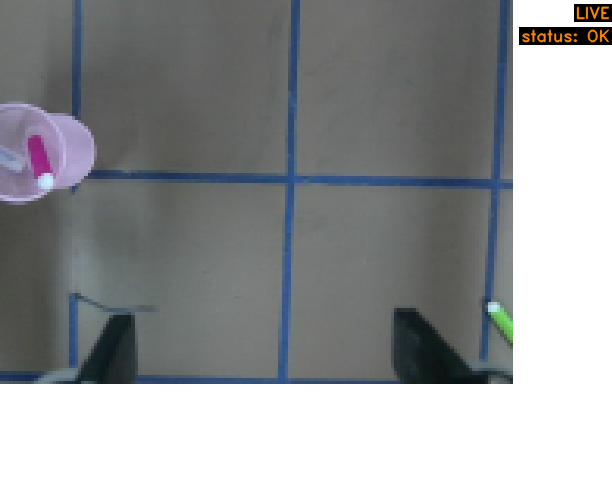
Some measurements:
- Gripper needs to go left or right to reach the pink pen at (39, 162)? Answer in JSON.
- {"estimate": "left"}
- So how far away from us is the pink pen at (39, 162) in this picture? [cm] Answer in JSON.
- {"estimate_cm": 38.2}
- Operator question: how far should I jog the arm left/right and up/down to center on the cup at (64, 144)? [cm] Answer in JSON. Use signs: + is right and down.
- {"right_cm": -16.3, "down_cm": -5.3}
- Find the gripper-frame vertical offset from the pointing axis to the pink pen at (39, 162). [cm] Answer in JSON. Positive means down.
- {"down_cm": -3.7}
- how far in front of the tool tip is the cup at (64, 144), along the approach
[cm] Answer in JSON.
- {"estimate_cm": 23.2}
